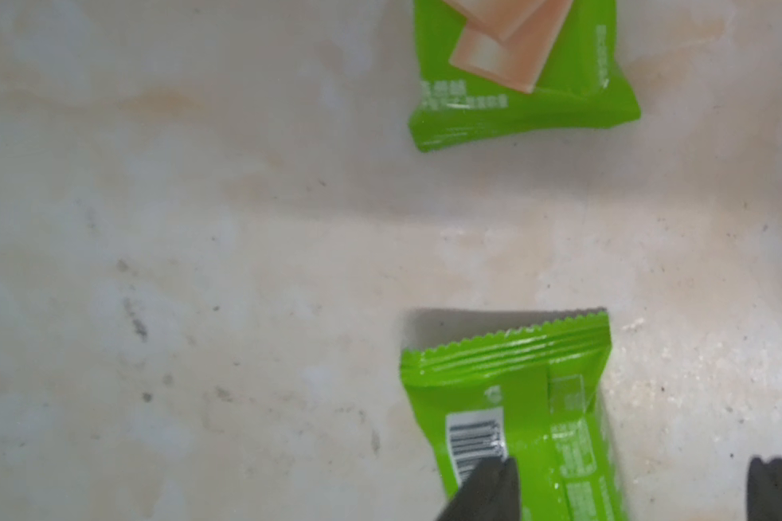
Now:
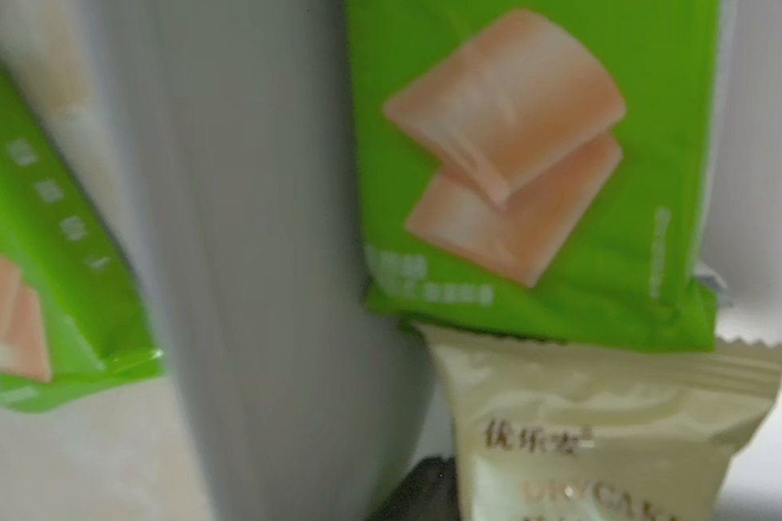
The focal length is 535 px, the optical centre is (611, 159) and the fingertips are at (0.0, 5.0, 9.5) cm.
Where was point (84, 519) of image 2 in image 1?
[383, 292]
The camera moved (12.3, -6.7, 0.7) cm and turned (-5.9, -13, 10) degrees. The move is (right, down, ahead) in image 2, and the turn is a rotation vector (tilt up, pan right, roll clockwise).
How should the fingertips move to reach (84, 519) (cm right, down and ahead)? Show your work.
Same point in image 1: (383, 292)
Lens distortion: small
Corrected for the turn = (383, 292) rotated by (5.9, 13, -10) degrees = (538, 253)
Shift in x = 538 - 84 = 454 px
Pixels from centre = 538 - 611 = -73 px
Depth = (focal length * move right - pixels from centre * move ahead) / shift = (535 * 12.3 - (-73) * 0.7) / 454 = (6580.5 - (-51.1)) / 454 = 6631.6 / 454 = 14.6 cm
Right of the camera ≈ -14.5 cm
Down from the camera ≈ 9.2 cm
Offset = (right, down, depth) - fingertips = (-14.5, 9.2, 14.6) - (0.0, 5.0, 9.5) = (-14.5, 4.2, 5.1) cm
Between the fingers? no
